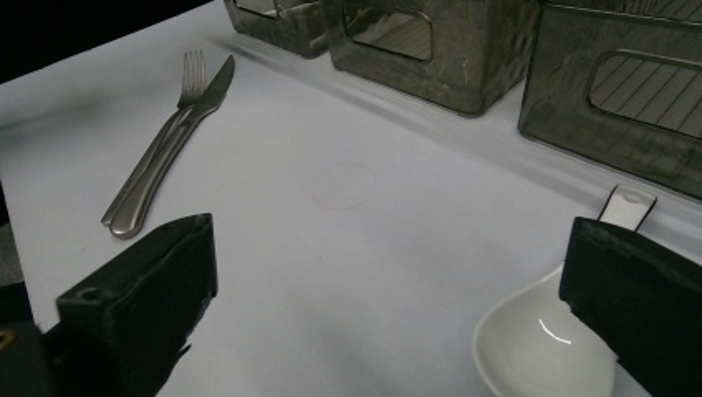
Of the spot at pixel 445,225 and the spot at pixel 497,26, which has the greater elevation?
The spot at pixel 497,26

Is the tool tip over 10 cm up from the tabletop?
No

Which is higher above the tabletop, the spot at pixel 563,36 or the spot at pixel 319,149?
The spot at pixel 563,36

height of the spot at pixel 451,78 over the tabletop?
2.4 cm

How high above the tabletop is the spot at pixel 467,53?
4.2 cm

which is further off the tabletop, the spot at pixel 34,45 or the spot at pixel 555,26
The spot at pixel 555,26

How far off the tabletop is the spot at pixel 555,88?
3.5 cm

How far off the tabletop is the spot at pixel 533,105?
2.2 cm

